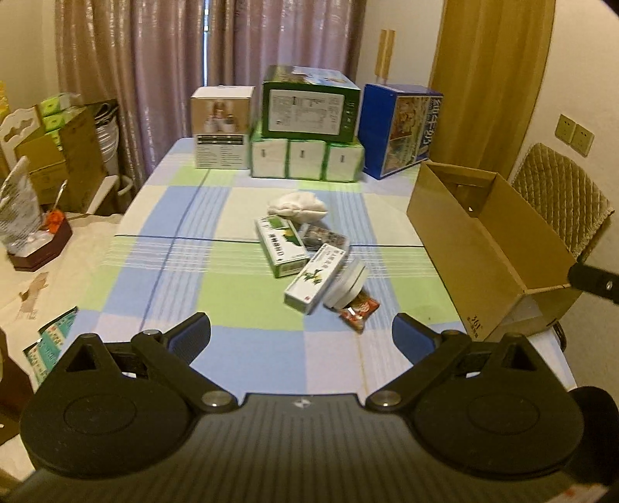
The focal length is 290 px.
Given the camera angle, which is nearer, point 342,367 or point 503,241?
point 342,367

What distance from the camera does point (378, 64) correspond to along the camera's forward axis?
1018mm

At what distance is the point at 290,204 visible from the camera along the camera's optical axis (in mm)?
480

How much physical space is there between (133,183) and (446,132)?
5.628 feet

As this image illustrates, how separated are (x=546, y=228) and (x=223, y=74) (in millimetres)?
1530

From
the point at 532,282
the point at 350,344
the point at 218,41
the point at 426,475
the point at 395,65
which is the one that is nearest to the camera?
the point at 426,475

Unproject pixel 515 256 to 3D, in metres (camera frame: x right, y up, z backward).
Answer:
(0.445, -0.023, -0.485)

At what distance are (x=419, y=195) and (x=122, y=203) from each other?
4.993 ft

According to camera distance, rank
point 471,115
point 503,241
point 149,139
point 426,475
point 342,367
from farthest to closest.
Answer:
point 149,139
point 471,115
point 503,241
point 342,367
point 426,475

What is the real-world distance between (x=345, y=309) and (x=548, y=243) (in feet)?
1.334

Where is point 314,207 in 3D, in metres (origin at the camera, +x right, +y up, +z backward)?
(0.020, 0.065, -0.486)

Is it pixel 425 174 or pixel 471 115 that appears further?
pixel 471 115

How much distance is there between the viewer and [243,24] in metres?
1.131

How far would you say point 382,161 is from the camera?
65.4cm

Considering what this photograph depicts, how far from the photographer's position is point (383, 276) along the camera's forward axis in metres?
0.453

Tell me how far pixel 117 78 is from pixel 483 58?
171.0 centimetres

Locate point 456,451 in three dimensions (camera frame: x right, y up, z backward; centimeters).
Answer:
(3.0, -3.9, -3.9)

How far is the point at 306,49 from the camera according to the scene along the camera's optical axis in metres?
1.284

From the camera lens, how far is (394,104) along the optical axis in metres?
0.558

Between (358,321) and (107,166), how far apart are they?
5.057 feet

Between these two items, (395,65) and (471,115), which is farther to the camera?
(395,65)

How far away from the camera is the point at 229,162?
644 mm

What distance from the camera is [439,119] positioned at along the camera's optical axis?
2.576ft
